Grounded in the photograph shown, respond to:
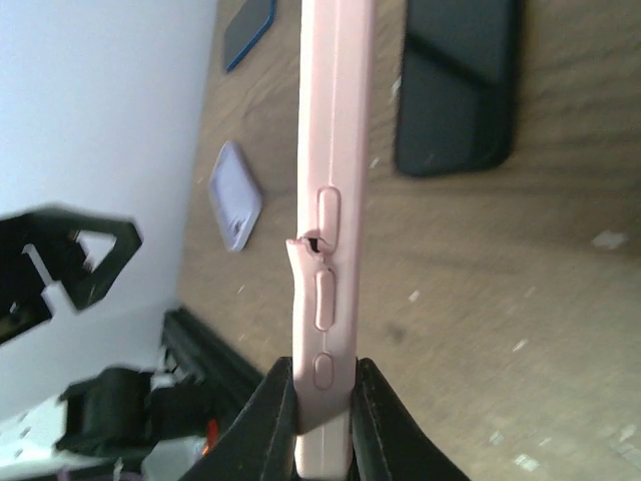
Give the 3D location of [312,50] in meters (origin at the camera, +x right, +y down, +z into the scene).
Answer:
(-0.001, -0.030, 0.061)

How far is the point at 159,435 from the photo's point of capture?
420mm

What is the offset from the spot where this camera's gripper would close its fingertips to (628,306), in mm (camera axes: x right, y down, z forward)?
(119, -9, 55)

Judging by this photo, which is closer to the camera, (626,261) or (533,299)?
(626,261)

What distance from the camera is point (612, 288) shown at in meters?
0.15

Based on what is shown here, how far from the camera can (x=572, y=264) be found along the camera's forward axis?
0.17 metres

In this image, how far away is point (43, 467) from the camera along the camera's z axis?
0.38 metres

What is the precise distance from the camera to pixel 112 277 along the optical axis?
221 mm

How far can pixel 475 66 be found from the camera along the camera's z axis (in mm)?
208

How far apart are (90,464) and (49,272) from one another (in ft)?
0.94

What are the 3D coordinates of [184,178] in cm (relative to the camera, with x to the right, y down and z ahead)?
(-25.2, -11.6, 73.3)

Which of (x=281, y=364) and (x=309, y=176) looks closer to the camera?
(x=309, y=176)

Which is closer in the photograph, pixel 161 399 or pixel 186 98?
pixel 161 399

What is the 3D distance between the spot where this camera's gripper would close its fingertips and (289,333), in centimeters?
26.6

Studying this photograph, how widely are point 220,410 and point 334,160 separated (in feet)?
1.46

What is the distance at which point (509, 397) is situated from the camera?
184 mm

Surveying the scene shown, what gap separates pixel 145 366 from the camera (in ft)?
2.40

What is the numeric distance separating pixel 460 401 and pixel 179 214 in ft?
2.10

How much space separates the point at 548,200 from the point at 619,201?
1.10 inches

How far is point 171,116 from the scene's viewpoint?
2.335 ft

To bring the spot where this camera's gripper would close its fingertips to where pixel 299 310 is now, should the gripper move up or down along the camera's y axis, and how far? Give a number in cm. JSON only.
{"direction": "up", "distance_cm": 2.2}

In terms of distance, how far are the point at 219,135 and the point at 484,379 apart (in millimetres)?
507

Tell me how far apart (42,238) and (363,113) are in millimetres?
239

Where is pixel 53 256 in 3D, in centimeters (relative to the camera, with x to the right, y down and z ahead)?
(-15.8, 0.9, 23.1)

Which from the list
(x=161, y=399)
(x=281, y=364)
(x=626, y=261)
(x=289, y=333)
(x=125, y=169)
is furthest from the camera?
(x=125, y=169)

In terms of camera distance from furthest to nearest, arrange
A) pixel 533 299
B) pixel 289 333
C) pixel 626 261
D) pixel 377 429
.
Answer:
pixel 289 333 → pixel 533 299 → pixel 626 261 → pixel 377 429

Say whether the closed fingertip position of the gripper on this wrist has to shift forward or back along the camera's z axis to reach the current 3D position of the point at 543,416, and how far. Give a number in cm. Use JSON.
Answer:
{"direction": "forward", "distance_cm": 7.6}
